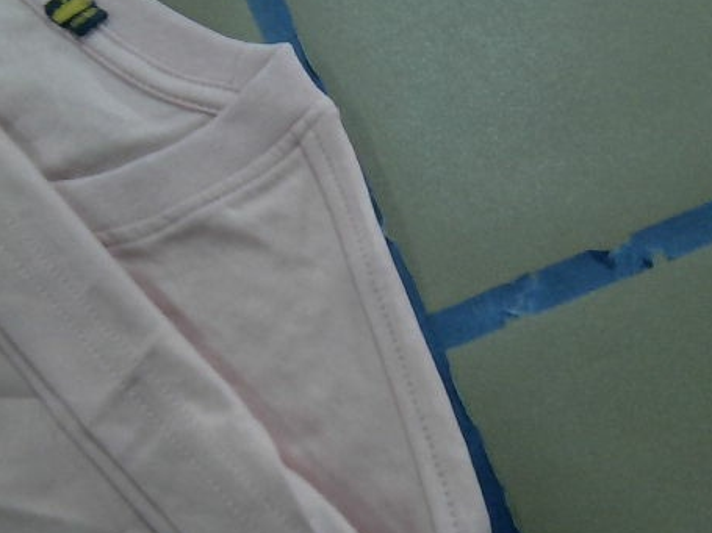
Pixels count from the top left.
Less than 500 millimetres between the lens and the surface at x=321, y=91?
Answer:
Yes
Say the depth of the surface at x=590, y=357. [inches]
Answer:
I'd estimate 6.7 inches.
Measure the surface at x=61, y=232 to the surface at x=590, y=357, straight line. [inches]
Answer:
About 5.4 inches.
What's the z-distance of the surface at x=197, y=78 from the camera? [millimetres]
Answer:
Looks like 202 millimetres.
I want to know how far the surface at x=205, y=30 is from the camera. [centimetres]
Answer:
I'd estimate 20.7 centimetres.
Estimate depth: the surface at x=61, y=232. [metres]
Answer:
0.189 metres or so.
